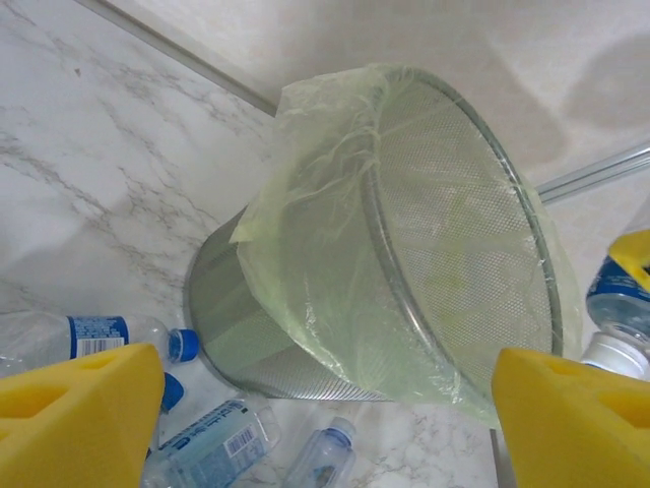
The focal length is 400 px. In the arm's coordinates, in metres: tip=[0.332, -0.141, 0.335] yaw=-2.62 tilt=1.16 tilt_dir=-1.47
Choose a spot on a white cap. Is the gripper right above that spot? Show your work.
White cap: at (610, 348)
Where the gripper would land: (42, 417)
Offset right in the picture ≈ 0.275 m
Offset up in the picture ≈ 0.047 m
Picture right, in the arm's axes = (cos(yaw), sin(yaw)) = (cos(-2.62), sin(-2.62)) = (-0.867, -0.498)
Picture up, in the arm's axes = (-sin(yaw), cos(yaw)) = (0.498, -0.867)
Move = offset right × picture right + offset up × picture up = 0.275 × (-0.867, -0.498) + 0.047 × (0.498, -0.867) = (-0.215, -0.178) m
Target = tip + move = (0.332, -0.141) + (-0.215, -0.178) = (0.117, -0.319) m
Length of the move = √((-0.215)² + (-0.178)²) = 0.279 m
Lined up (within 0.02 m)? 0.279 ≥ 0.02, so no
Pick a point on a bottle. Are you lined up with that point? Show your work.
Bottle: at (323, 465)
Where the gripper would land: (42, 417)
Offset right in the picture ≈ 0.293 m
Offset up in the picture ≈ -0.037 m
Picture right, in the arm's axes = (cos(yaw), sin(yaw)) = (cos(-2.62), sin(-2.62)) = (-0.867, -0.498)
Picture up, in the arm's axes = (-sin(yaw), cos(yaw)) = (0.498, -0.867)
Move = offset right × picture right + offset up × picture up = 0.293 × (-0.867, -0.498) + (-0.037) × (0.498, -0.867) = (-0.272, -0.114) m
Target = tip + move = (0.332, -0.141) + (-0.272, -0.114) = (0.060, -0.255) m
Length of the move = √((-0.272)² + (-0.114)²) = 0.295 m
Lined up (within 0.02 m)? 0.295 ≥ 0.02, so no
